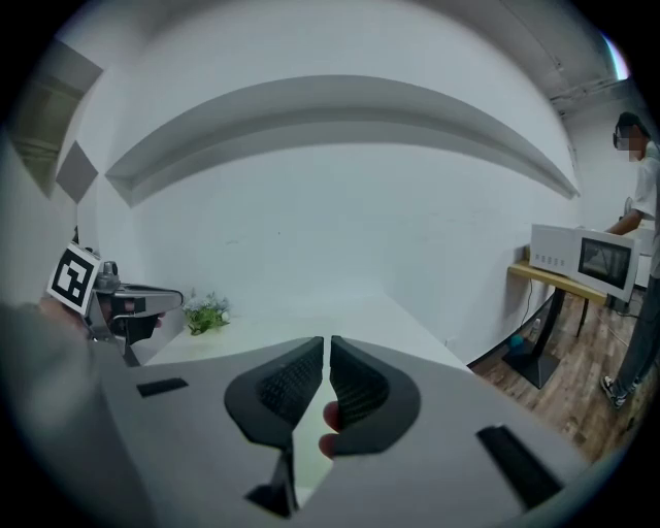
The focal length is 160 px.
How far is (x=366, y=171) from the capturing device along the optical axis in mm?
492

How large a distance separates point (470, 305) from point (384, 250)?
2.042 feet

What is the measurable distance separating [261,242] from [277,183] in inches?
8.23

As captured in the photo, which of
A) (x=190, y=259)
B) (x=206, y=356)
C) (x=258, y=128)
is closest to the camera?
(x=206, y=356)

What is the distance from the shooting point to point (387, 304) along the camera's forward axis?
50.1 cm

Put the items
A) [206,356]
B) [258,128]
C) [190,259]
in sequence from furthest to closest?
[190,259], [258,128], [206,356]

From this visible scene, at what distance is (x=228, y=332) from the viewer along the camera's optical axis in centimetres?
43.9

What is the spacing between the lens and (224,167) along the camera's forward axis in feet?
1.441

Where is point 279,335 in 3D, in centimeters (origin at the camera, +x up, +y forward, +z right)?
(-21.8, 41.5, -15.1)

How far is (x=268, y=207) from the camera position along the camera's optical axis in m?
0.483

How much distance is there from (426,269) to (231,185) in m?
0.802

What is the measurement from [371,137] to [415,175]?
21.6cm

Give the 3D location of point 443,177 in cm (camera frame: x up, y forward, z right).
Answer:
(34.6, 51.9, 46.7)

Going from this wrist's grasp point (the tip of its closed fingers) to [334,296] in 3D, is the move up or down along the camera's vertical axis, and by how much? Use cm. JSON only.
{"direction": "down", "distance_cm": 7.7}

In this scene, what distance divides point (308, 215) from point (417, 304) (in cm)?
56.4

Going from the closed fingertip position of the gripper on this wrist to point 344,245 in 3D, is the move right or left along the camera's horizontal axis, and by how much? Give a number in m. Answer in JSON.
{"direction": "right", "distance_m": 0.052}

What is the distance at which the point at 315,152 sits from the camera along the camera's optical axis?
1.523ft

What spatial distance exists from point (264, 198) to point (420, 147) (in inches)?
24.65

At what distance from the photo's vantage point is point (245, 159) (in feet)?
1.455

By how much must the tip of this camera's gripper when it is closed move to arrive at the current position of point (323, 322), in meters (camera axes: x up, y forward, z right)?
(-0.135, 0.351, -0.019)

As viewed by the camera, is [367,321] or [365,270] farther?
[365,270]

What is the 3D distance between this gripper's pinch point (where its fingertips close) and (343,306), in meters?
0.438

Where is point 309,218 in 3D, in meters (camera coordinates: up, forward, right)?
(0.142, 0.503, -0.072)

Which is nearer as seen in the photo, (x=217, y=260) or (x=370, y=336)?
(x=370, y=336)

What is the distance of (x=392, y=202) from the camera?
0.519 metres

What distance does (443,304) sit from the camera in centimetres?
62.0

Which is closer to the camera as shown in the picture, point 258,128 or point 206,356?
point 206,356
